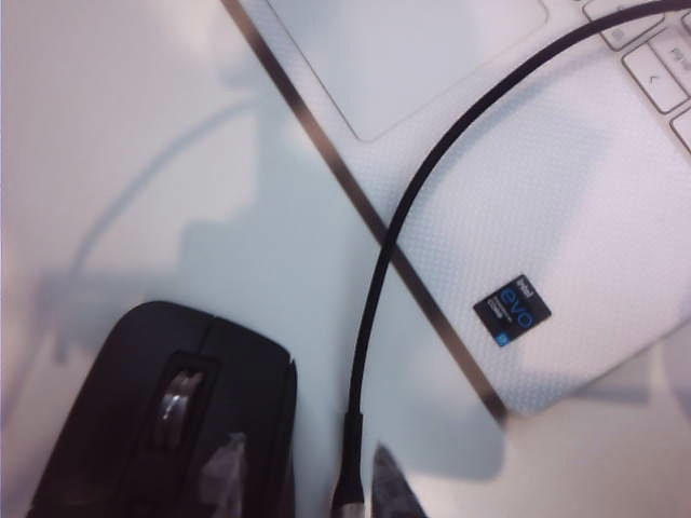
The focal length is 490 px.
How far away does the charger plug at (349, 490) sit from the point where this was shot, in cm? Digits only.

13.8

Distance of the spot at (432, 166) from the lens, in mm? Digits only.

143

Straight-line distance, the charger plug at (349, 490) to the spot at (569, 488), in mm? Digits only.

62

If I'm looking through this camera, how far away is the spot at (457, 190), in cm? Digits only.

14.6

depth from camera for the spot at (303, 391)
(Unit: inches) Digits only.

5.9

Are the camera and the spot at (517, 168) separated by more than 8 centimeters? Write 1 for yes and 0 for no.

1

